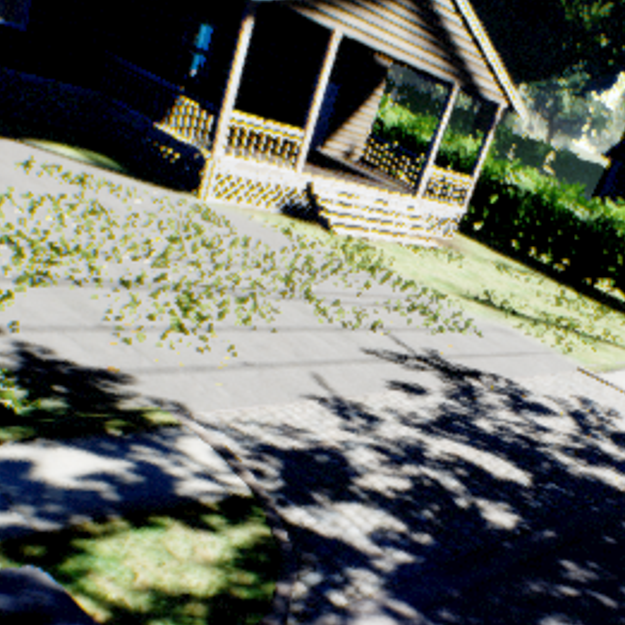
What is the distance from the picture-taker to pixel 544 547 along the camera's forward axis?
25.8ft

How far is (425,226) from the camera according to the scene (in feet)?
75.6

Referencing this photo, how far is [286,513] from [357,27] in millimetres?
15306

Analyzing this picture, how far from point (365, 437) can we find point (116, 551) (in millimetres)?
3942

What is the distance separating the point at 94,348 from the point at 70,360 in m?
0.50

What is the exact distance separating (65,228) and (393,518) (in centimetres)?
833

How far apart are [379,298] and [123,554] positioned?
415 inches

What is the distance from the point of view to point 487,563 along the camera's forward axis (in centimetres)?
724

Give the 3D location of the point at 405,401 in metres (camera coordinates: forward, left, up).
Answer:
(10.83, -1.36, -1.29)

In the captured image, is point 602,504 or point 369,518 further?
point 602,504

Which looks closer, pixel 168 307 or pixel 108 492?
pixel 108 492

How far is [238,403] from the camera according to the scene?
9.21m

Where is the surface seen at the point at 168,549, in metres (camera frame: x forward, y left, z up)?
(6.08, 1.10, -1.89)

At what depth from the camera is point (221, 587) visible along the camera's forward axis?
5.79 metres

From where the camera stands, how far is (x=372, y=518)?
745 centimetres

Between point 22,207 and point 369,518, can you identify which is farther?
point 22,207

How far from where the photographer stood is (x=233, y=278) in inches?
546

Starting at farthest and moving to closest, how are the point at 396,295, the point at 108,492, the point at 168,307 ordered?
the point at 396,295 > the point at 168,307 > the point at 108,492

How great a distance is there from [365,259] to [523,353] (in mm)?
4775

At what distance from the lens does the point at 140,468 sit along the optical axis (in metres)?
7.12

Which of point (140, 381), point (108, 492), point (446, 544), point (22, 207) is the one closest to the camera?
point (108, 492)

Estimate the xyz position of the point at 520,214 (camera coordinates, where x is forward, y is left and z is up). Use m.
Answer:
(28.23, -7.79, 3.54)

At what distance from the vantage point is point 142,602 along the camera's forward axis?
5.44 m
